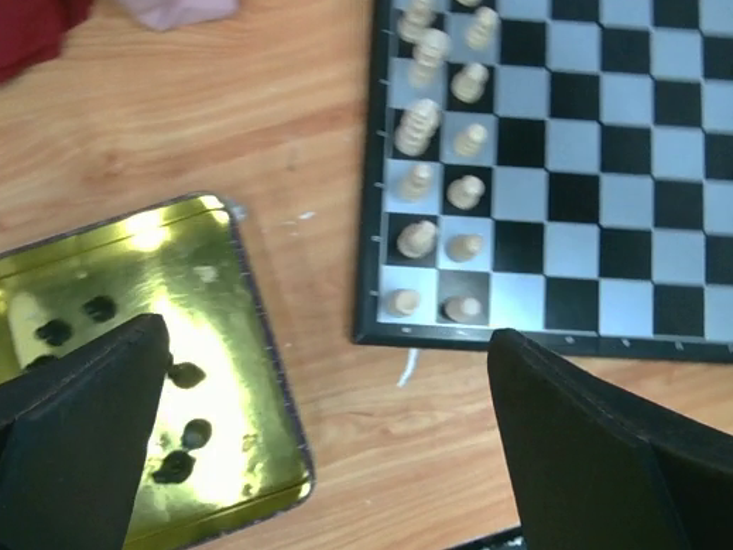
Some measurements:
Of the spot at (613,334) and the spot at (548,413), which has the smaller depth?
The spot at (548,413).

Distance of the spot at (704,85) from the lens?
38.3 cm.

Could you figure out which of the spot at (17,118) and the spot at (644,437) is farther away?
The spot at (17,118).

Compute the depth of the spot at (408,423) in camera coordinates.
36.3 cm.

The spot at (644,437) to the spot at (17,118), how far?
39.1 cm.

